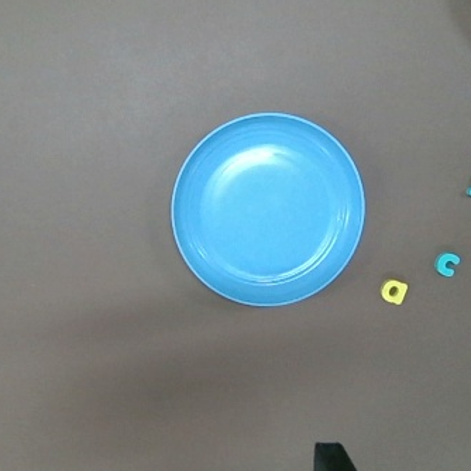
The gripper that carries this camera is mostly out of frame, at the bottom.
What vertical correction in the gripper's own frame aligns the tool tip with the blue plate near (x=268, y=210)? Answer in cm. Up: 6.6 centimetres.
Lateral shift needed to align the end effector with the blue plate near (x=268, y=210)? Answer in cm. Right: 9.3 centimetres.
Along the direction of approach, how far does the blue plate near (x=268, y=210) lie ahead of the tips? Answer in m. 0.417 metres.
